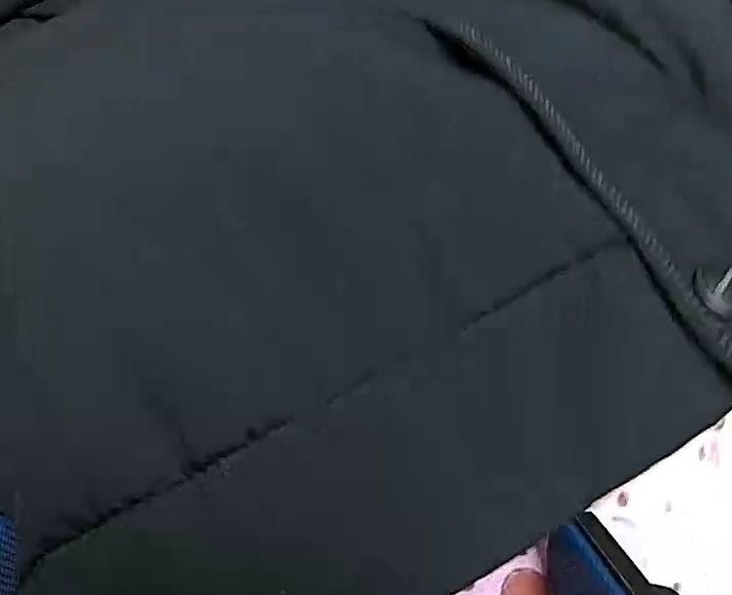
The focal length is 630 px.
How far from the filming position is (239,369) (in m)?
0.105

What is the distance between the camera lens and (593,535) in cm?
9.9

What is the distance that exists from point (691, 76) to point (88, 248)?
0.159 m

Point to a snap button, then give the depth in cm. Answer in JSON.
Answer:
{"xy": [718, 284], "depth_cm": 11.7}

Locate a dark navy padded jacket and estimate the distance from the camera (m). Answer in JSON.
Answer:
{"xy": [253, 236], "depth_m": 0.114}

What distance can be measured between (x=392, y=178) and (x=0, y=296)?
0.256 feet

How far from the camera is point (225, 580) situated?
90mm

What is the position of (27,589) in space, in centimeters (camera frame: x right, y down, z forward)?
(-5.5, 4.8, 8.6)

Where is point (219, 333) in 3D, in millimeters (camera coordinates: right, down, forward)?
(-25, 6, 107)

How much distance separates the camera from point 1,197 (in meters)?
0.113

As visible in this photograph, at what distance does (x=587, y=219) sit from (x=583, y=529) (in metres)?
0.060

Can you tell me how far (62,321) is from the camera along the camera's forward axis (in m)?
0.103

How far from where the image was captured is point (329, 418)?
10.3 centimetres

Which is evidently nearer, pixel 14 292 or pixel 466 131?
pixel 14 292

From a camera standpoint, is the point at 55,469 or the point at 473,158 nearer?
the point at 55,469

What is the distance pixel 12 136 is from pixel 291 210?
6.6 centimetres

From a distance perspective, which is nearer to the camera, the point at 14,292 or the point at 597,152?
the point at 14,292

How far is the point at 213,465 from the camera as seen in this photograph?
99mm

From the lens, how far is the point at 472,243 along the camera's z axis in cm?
11.8
